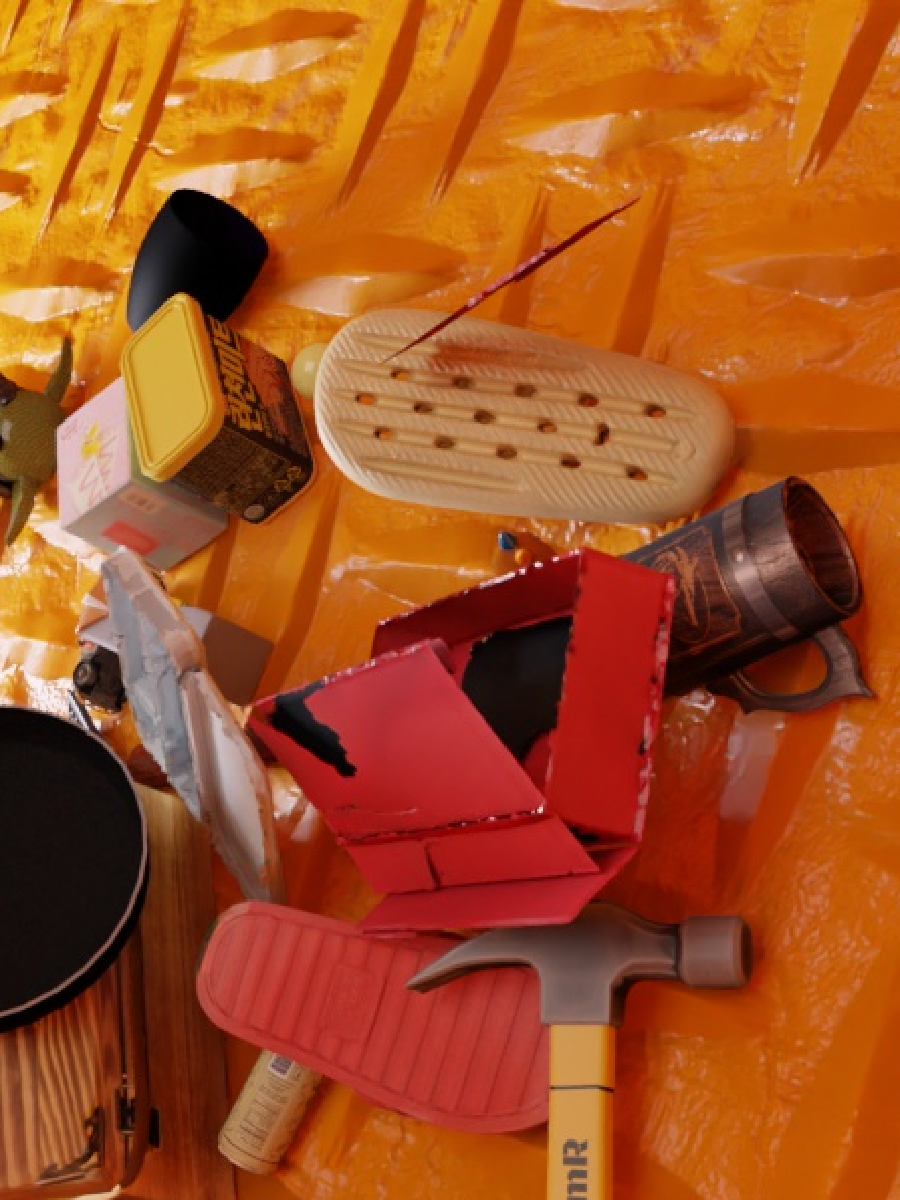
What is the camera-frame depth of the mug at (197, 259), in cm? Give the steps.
Opposite edges: (134, 259), (267, 259)
Actual size parallel to the image plane ≈ 9.8 cm
Size in pixels = 267 − 134 = 133 px
Focal length ≈ 1850 px
Distance from the camera = focal length × actual size ÷ size in pixels = 1850 × 9.8 ÷ 133 = 136.3 cm
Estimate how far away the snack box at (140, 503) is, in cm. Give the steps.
Opposite edges: (66, 418), (180, 562)
Actual size parallel to the image plane ≈ 13.0 cm
Size in pixels = √((180 − 66)² + (562 − 418)²) = 184 px
Distance from the camera = focal length × actual size ÷ size in pixels = 1850 × 13.0 ÷ 184 = 130.7 cm
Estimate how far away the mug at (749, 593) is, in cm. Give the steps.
Opposite edges: (739, 498), (800, 712)
Actual size parallel to the image plane ≈ 11.1 cm
Size in pixels = √((800 − 739)² + (712 − 498)²) = 223 px
Distance from the camera = focal length × actual size ÷ size in pixels = 1850 × 11.1 ÷ 223 = 92.1 cm
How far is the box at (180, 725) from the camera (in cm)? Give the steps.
Opposite edges: (103, 562), (282, 893)
Actual size parallel to the image plane ≈ 22.1 cm
Size in pixels = √((282 − 103)² + (893 − 562)²) = 376 px
Distance from the camera = focal length × actual size ÷ size in pixels = 1850 × 22.1 ÷ 376 = 108.7 cm
